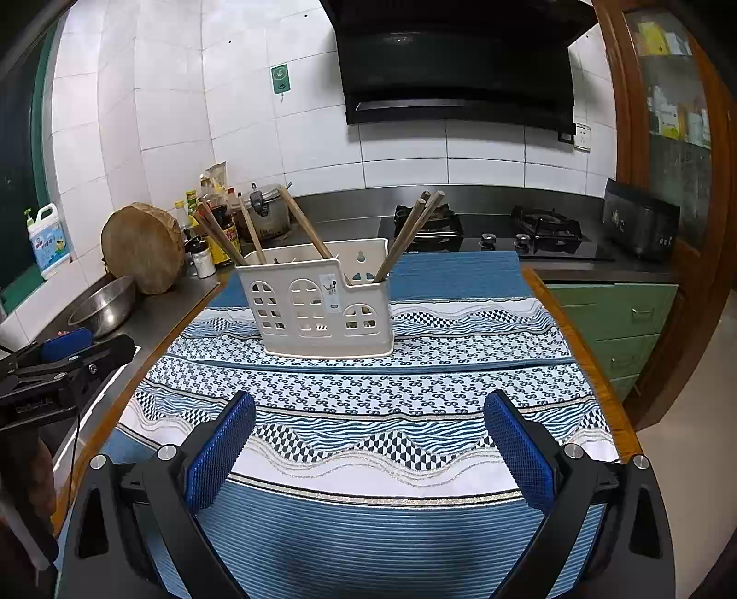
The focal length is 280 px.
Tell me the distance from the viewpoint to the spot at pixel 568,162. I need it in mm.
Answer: 839 millimetres from the camera.
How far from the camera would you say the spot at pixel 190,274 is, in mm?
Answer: About 815 millimetres.
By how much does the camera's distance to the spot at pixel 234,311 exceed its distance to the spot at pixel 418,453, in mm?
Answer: Depth difference is 273 millimetres.
